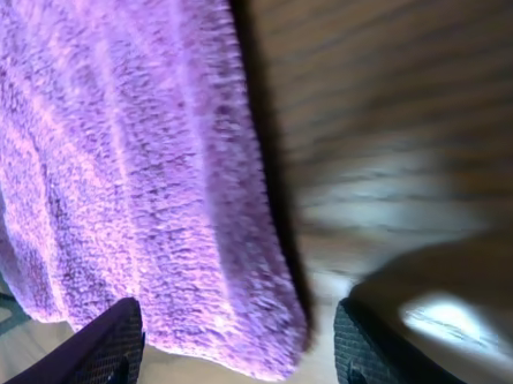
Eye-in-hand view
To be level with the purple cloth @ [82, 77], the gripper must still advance 0.072 metres.
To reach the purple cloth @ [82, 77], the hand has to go left.
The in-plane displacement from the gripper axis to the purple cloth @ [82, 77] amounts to 0.058 metres to the left and 0.051 metres up.
